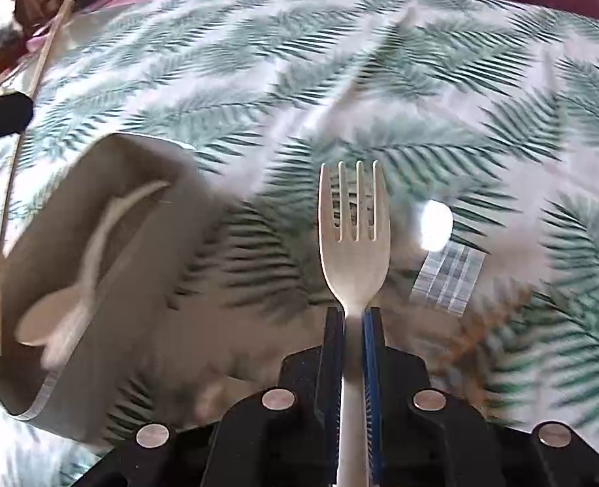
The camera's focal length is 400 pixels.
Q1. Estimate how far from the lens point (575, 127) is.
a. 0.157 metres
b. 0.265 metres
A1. b.

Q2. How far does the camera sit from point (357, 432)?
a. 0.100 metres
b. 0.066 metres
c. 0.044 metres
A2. a.

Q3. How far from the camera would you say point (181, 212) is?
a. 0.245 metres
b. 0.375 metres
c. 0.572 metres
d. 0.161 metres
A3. a.

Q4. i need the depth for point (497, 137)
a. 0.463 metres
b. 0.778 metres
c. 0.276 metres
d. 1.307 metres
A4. c.

